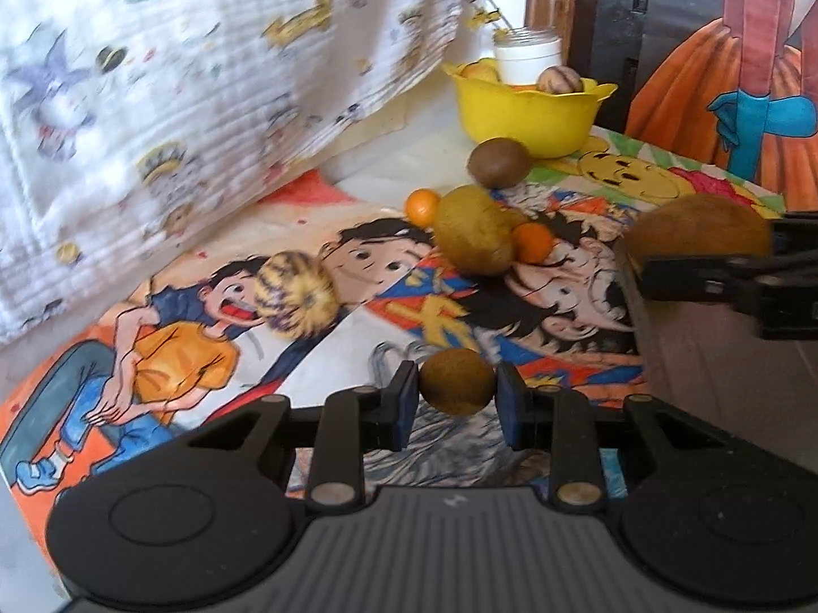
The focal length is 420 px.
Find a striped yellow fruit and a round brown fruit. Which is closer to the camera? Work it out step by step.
Striped yellow fruit: pixel (296, 294), depth ≈ 21.3 cm
Round brown fruit: pixel (499, 162), depth ≈ 40.6 cm
Compare the depths: 21.3 < 40.6
Closer to the camera: striped yellow fruit
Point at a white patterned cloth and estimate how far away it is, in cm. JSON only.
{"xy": [198, 48], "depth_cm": 18.7}
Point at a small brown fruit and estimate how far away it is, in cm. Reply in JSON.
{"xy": [457, 380], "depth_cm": 13.7}
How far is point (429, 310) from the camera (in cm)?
26.6
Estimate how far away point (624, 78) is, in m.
0.73
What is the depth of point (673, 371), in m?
0.23
